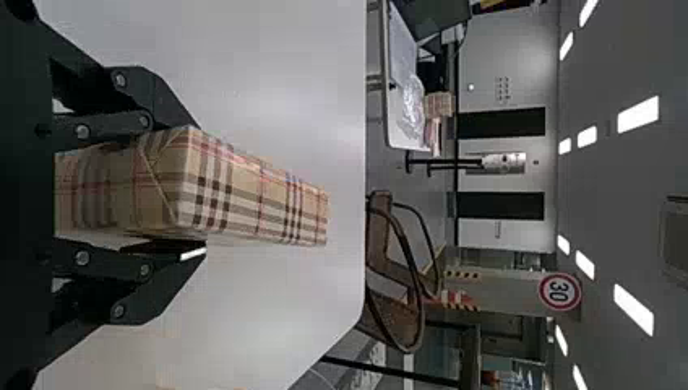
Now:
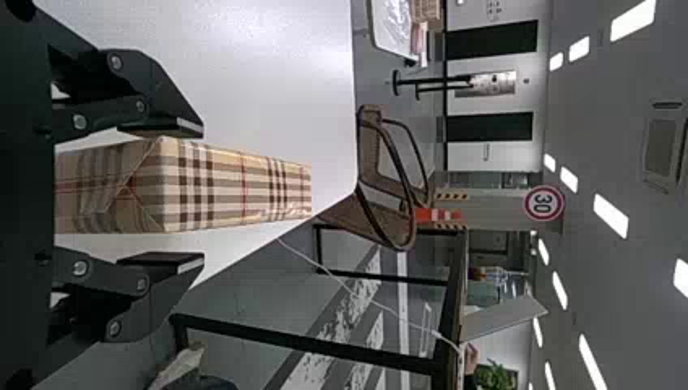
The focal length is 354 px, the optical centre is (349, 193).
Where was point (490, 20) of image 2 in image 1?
[500, 105]
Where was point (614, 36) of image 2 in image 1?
[620, 128]
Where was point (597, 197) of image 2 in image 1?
[617, 287]
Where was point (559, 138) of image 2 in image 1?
[573, 223]
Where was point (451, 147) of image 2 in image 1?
[462, 222]
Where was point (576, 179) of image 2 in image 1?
[593, 266]
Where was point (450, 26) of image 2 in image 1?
[461, 109]
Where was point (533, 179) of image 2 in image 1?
[546, 260]
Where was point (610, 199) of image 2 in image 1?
[632, 291]
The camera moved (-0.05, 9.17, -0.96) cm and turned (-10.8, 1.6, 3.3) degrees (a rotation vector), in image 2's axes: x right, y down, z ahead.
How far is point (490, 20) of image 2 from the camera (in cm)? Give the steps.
Same point in image 1: (500, 105)
Lens distortion: small
With the camera's turn undone = (500, 105) rotated by (10.8, -1.6, -3.3) degrees = (491, 22)
Disparity in y = 22 - 20 = 2 px, too small to triangulate
Depth ≈ 933.3 cm
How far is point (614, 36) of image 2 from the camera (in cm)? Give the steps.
Same point in image 1: (620, 128)
Lens distortion: small
With the camera's turn undone = (620, 128) rotated by (10.8, -1.6, -3.3) degrees = (614, 42)
Disparity in y = 42 - 36 = 6 px, too small to triangulate
Depth ≈ 466.3 cm
